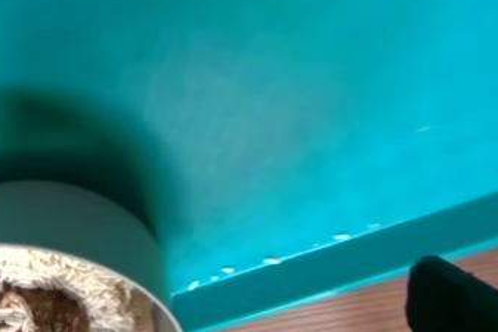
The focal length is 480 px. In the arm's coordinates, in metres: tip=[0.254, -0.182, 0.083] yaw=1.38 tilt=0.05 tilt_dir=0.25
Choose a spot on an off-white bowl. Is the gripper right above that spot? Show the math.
Off-white bowl: at (39, 267)
Spot straight below the gripper: (187, 79)
Gap right in the image ≈ -0.061 m
Gap up in the image ≈ -0.080 m
Image right, in the arm's axes = (cos(yaw), sin(yaw)) = (cos(1.38), sin(1.38)) = (0.190, 0.982)
Image up, in the arm's axes = (-sin(yaw), cos(yaw)) = (-0.982, 0.190)
Move = gap right × image right + gap up × image up = -0.061 × (0.190, 0.982) + (-0.080) × (-0.982, 0.190) = (0.067, -0.075) m
Target = tip + move = (0.254, -0.182) + (0.067, -0.075) = (0.321, -0.257) m
Distance to move = √(0.067² + (-0.075)²) = 0.101 m
Lined up (within 0.02 m)? 0.101 ≥ 0.02, so no
